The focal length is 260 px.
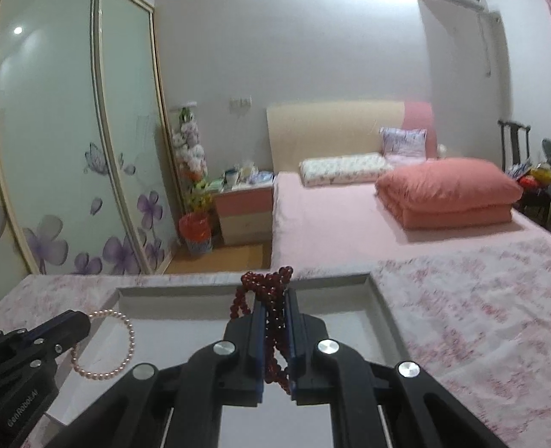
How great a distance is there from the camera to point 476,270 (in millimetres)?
290

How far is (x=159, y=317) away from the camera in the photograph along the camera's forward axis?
292mm

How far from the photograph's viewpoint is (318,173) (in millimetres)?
1736

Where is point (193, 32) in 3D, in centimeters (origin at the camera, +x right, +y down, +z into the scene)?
(-70.5, -166.6, 175.3)

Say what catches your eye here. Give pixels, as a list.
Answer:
- dark red bead string (272, 292)

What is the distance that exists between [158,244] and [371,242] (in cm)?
150.0

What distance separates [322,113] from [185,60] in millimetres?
1260

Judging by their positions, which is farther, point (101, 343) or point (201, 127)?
point (201, 127)

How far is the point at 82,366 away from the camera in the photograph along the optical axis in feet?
0.659

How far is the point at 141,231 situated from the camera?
1.609 meters

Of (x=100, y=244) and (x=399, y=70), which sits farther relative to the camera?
(x=399, y=70)

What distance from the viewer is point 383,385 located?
62 millimetres

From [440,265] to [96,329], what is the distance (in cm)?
46.4

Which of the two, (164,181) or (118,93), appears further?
(164,181)

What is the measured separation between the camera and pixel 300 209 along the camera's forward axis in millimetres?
1424

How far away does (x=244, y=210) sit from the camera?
6.521ft

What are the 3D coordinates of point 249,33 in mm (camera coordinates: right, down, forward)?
(-219, -1597, 1771)

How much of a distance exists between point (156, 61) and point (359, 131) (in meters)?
1.859
